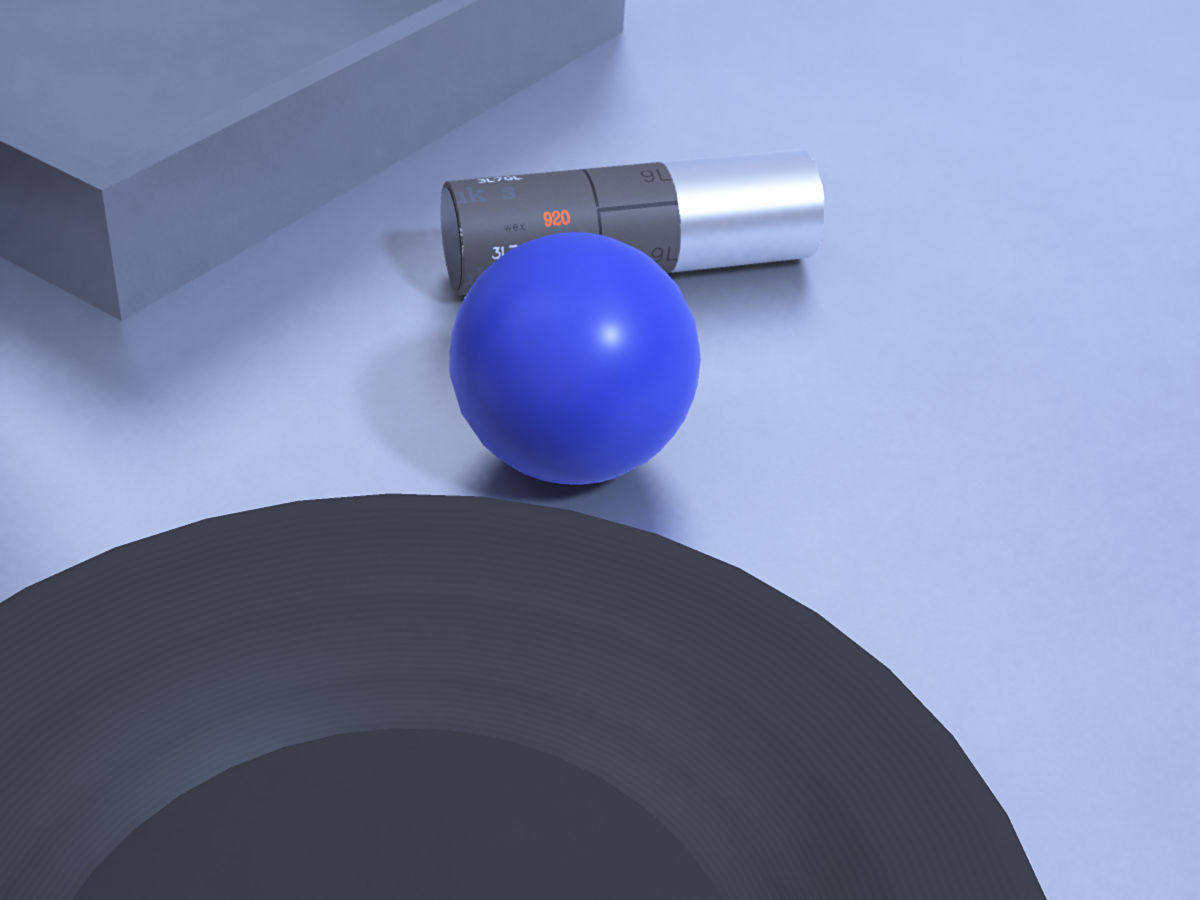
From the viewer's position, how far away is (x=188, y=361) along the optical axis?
0.295m

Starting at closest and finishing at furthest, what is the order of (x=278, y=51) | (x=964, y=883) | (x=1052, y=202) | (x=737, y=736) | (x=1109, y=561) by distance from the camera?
(x=964, y=883) → (x=737, y=736) → (x=1109, y=561) → (x=1052, y=202) → (x=278, y=51)

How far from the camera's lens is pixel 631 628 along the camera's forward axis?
23.3cm

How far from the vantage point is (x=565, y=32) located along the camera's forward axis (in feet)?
1.264

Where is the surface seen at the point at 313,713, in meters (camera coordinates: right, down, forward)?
(-0.038, 0.035, 0.227)

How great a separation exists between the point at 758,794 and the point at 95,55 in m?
0.246

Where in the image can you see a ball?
(574, 358)

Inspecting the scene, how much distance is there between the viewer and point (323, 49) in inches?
15.12

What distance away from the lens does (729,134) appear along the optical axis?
1.213 feet

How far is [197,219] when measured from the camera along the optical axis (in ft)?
1.014

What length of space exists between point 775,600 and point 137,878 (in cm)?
9.0

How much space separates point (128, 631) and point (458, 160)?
6.22 inches

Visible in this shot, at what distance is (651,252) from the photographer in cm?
31.2

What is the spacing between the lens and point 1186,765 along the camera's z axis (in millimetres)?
236

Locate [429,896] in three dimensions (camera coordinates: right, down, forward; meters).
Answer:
(-0.021, 0.055, 0.207)

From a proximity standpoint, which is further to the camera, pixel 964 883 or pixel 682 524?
pixel 682 524

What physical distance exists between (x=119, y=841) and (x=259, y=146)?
14.8cm

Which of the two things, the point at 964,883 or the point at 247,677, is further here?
the point at 247,677
